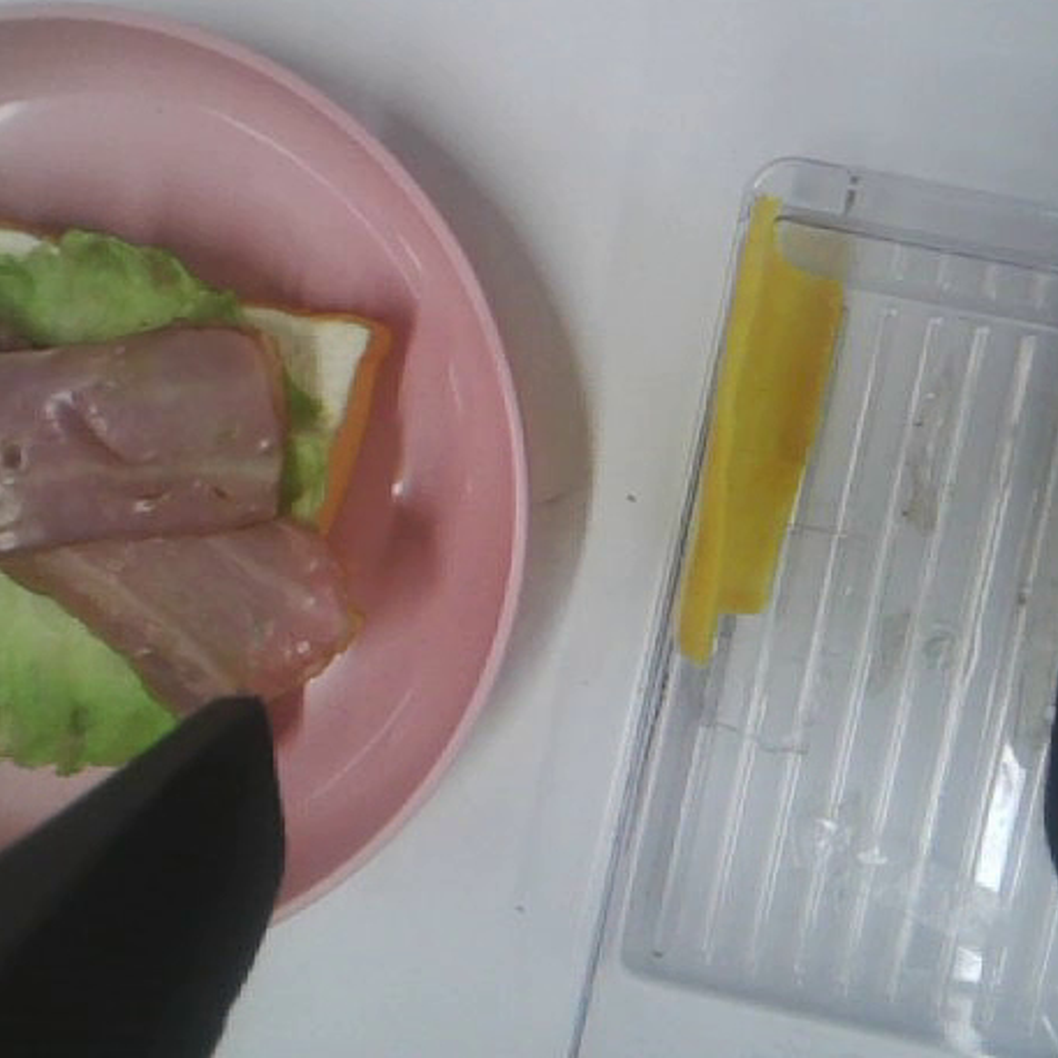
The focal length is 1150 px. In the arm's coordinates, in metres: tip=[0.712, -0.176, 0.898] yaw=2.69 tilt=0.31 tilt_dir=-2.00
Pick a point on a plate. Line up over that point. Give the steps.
Plate: at (147, 130)
Where the gripper would land: (633, 554)
Error right in the image ≈ -0.112 m
Error up in the image ≈ 0.097 m
Image right, in the arm's axes = (cos(yaw), sin(yaw)) = (cos(2.69), sin(2.69)) = (-0.900, 0.436)
Image up, in the arm's axes = (-sin(yaw), cos(yaw)) = (-0.436, -0.900)
Move = error right · image right + error up · image up = -0.112 · (-0.900, 0.436) + 0.097 · (-0.436, -0.900) = (0.059, -0.136) m
Goal = tip + move = (0.712, -0.176) + (0.059, -0.136) = (0.771, -0.312) m
Distance to move = √(0.059² + (-0.136)²) = 0.148 m
Lined up before the move (within 0.02 m)? 0.148 ≥ 0.02, so no
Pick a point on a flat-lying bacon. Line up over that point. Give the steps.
Flat-lying bacon: at (147, 434)
Where the gripper would land: (633, 554)
Error right in the image ≈ -0.103 m
Error up in the image ≈ 0.029 m
Image right, in the arm's axes = (cos(yaw), sin(yaw)) = (cos(2.69), sin(2.69)) = (-0.900, 0.436)
Image up, in the arm's axes = (-sin(yaw), cos(yaw)) = (-0.436, -0.900)
Move = error right · image right + error up · image up = -0.103 · (-0.900, 0.436) + 0.029 · (-0.436, -0.900) = (0.080, -0.071) m
Goal = tip + move = (0.712, -0.176) + (0.080, -0.071) = (0.792, -0.247) m
Distance to move = √(0.080² + (-0.071)²) = 0.107 m
Lined up before the move (within 0.02 m)? 0.107 ≥ 0.02, so no
